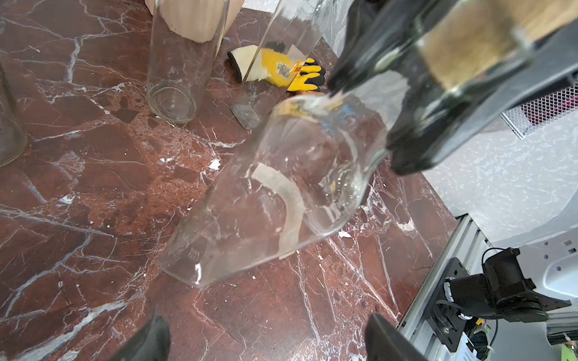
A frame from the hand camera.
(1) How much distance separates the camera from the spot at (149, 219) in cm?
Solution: ~26.2 cm
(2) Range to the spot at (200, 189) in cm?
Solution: ~31.6 cm
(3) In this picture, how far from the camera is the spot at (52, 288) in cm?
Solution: ~19.1 cm
